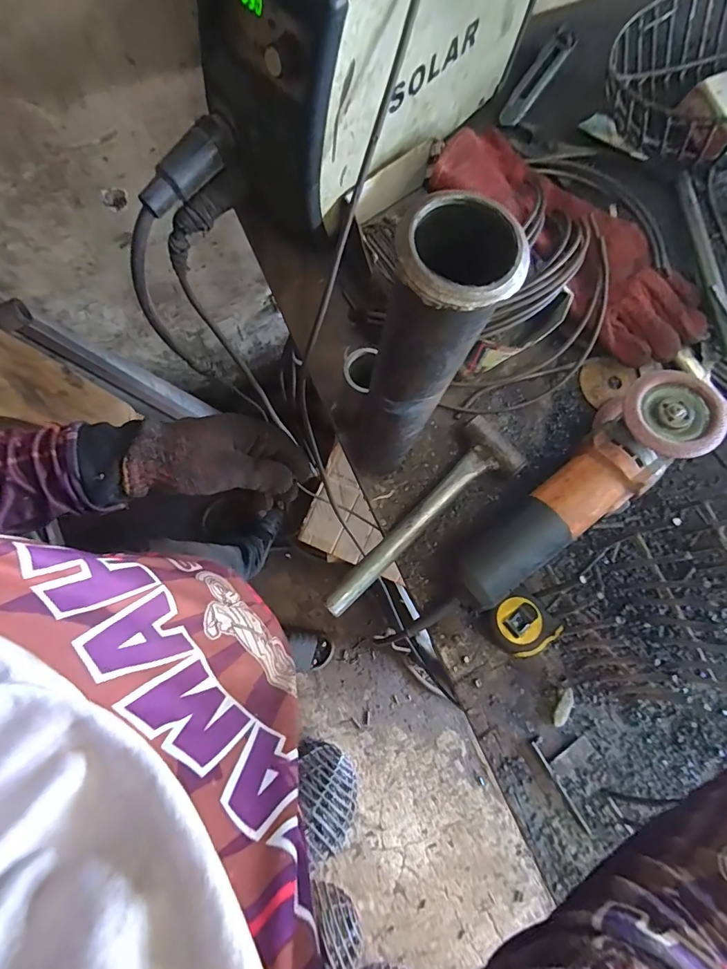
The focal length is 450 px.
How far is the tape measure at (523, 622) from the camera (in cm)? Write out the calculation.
Endpoints: (498, 603), (545, 649)
Actual size ≈ 6.2 cm
Size in pixels = √((545 - 498)² + (649 - 603)²) = 66 px
Distance = focal length · actual size / size in pixels = 450 · 6.2 / 66 = 42.3 cm
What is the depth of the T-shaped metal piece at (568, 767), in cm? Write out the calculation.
Endpoints: (535, 736), (593, 838)
Actual size ≈ 10.7 cm
Size in pixels = √((593 - 535)² + (838 - 736)²) = 117 px
Distance = focal length · actual size / size in pixels = 450 · 10.7 / 117 = 41.2 cm
